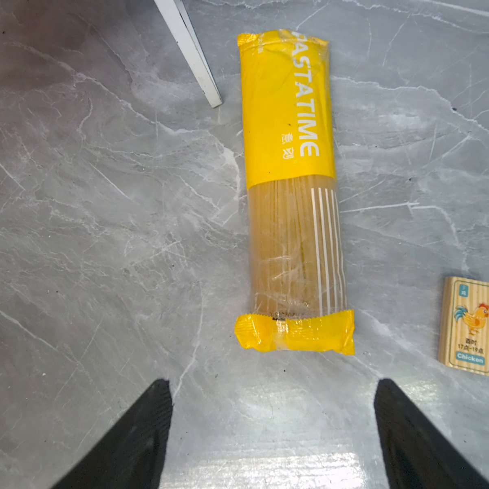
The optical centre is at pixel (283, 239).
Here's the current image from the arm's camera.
<question>Describe the small wooden chicken card's position with the gripper's fingertips as the reference point: three values x, y, z in cm, camera axes x forward, y right, z up.</question>
<answer>(10.4, 14.0, 1.0)</answer>
